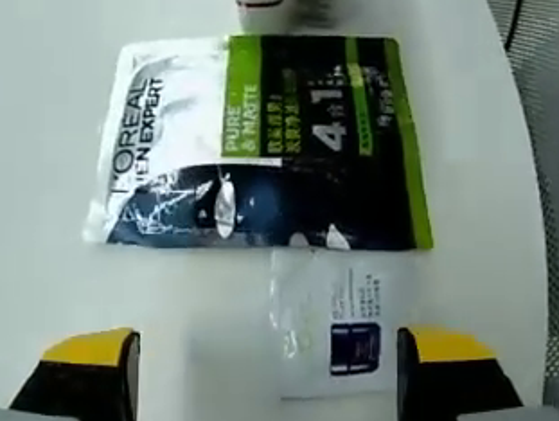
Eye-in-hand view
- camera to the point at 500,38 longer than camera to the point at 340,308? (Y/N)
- Y.
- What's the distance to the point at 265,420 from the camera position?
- About 0.143 m.
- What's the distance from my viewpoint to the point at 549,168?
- The point at 549,168 sits about 0.182 m away.
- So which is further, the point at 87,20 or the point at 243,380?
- I think the point at 87,20.
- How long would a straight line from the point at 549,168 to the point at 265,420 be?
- ~0.200 m
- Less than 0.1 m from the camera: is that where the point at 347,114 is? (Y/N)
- N.
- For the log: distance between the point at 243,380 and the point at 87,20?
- Looks like 0.231 m.
